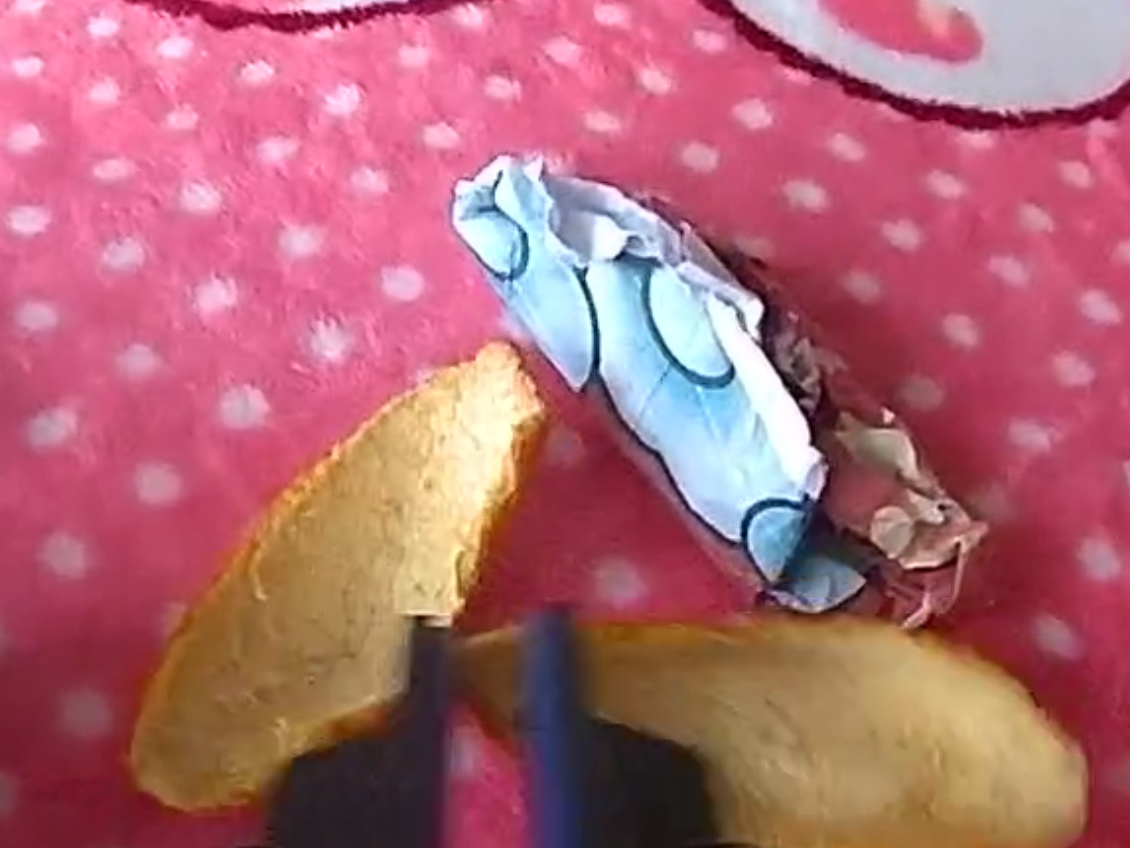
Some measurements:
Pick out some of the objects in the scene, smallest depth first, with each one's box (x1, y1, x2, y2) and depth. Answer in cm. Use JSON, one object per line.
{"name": "orange peel", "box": [130, 341, 546, 811], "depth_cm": 13.4}
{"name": "crumpled blue paper", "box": [452, 156, 868, 611], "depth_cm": 15.4}

